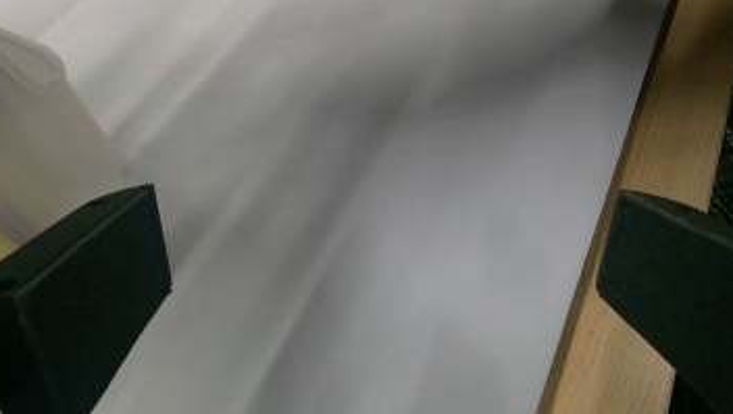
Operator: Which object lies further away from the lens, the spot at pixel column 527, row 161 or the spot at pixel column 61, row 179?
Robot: the spot at pixel column 527, row 161
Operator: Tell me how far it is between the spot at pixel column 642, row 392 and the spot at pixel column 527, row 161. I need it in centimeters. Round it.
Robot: roughly 8 centimeters
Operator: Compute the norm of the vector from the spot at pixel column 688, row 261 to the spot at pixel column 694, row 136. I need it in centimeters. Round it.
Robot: roughly 12 centimeters
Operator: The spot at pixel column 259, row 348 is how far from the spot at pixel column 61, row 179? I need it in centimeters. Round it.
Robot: roughly 8 centimeters
